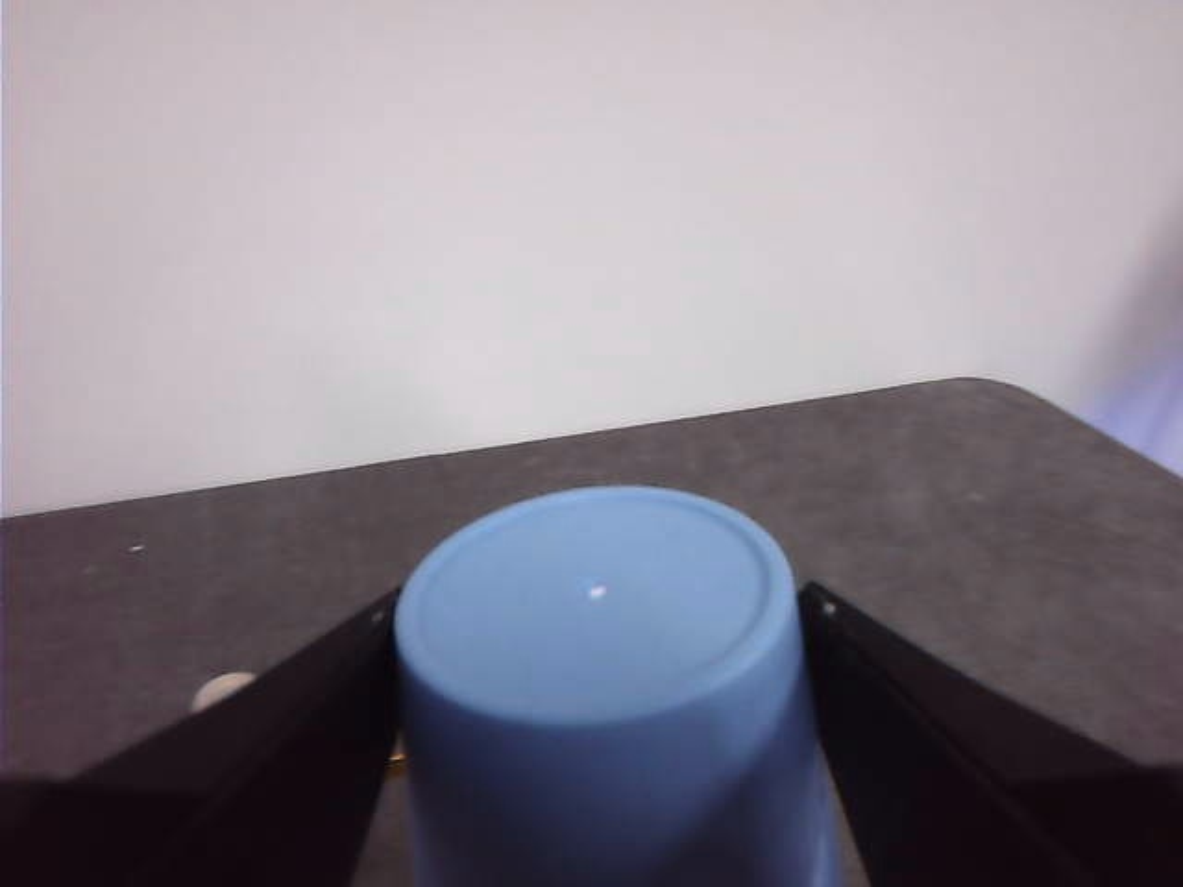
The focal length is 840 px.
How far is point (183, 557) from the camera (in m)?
0.526
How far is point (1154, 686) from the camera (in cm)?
47.6
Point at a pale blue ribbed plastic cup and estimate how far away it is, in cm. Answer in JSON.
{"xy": [610, 716], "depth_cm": 9.4}
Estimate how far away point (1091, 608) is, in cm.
53.4
